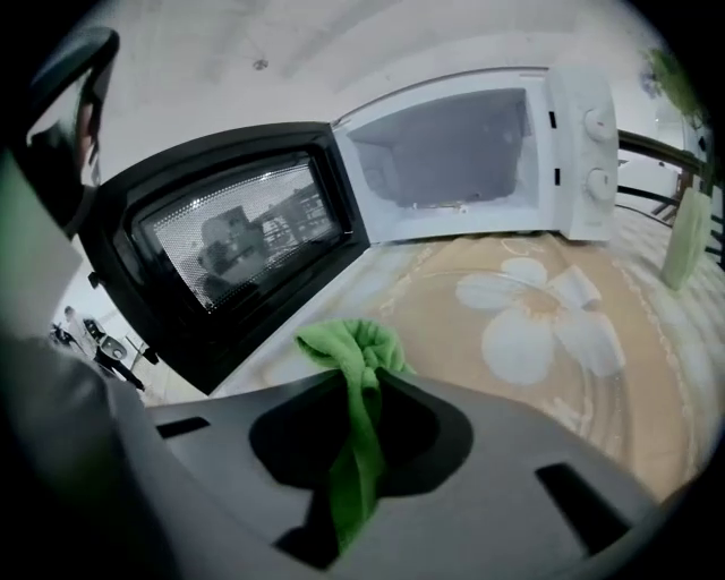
[request] Can the camera see the green cloth right now? (Y/N)
[reply] Y
